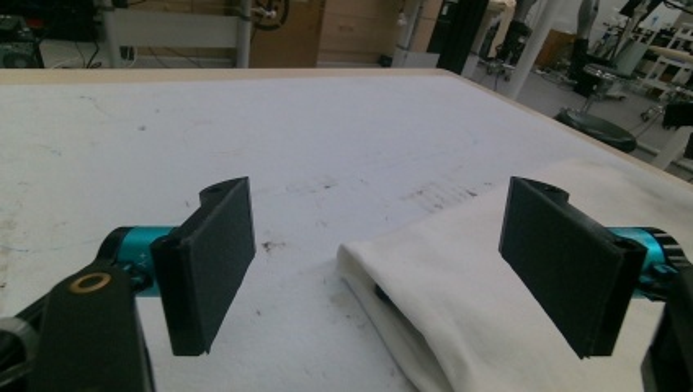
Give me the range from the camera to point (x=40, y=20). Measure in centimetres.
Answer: 203.9 centimetres
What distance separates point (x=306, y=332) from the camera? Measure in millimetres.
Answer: 162 millimetres
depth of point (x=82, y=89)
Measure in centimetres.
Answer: 30.6 centimetres
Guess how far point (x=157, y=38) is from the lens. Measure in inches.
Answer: 62.3 inches
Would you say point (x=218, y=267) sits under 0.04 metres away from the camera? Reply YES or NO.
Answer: NO
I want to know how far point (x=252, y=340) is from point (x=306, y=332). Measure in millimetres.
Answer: 24 millimetres
